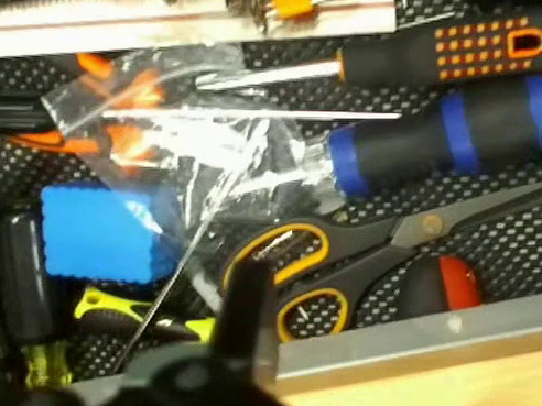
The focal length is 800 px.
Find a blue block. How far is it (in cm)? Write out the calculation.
Location: (107, 231)
Opposite edges: (39, 228), (180, 239)
Apparent size = √((180 − 39)² + (239 − 228)²) = 141 px
Actual size ≈ 7.0 cm
Distance from the camera = focal length × actual size ÷ apparent size = 800 × 7.0 ÷ 141 = 39.7 cm
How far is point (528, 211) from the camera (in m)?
0.407
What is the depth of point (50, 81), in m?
0.396
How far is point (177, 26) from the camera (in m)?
0.383
